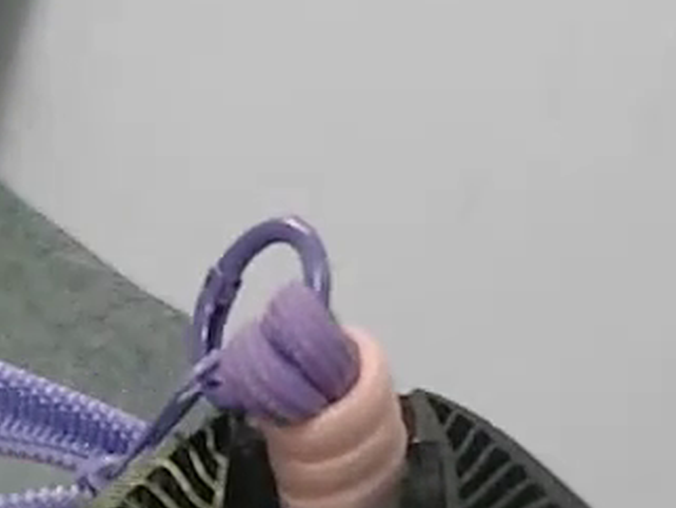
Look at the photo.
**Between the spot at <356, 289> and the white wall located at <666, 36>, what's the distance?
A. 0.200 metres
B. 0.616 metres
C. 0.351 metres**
A.

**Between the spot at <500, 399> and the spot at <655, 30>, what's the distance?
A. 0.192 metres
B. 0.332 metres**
A.

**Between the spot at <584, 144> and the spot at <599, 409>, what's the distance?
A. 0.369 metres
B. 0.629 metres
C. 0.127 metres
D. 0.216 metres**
C.

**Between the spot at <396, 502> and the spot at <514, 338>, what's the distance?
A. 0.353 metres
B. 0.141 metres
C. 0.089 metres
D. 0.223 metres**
A.

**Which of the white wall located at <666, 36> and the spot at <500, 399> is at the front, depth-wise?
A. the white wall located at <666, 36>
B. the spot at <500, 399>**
A.

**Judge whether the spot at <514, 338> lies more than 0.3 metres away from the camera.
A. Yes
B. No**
A.

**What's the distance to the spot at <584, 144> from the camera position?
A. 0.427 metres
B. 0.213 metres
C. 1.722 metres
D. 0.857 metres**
A.

